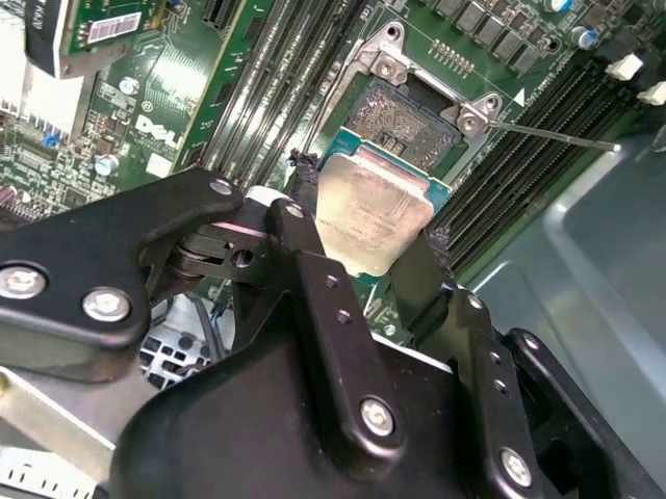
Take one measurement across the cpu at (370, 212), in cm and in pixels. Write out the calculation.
Actual size ≈ 4.1 cm
Edges: (317, 181), (414, 238)
Size in the image = √((414 − 317)² + (238 − 181)²) = 113 px
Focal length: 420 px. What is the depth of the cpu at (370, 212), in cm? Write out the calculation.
Depth = focal length × actual size / size in the image = 420 × 4.1 / 113 = 15.2 cm
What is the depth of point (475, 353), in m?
0.09
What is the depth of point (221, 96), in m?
0.18
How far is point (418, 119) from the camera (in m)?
0.19
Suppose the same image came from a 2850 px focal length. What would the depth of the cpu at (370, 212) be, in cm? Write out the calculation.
Depth = focal length × actual size / size in the image = 2850 × 4.1 / 113 = 103.4 cm
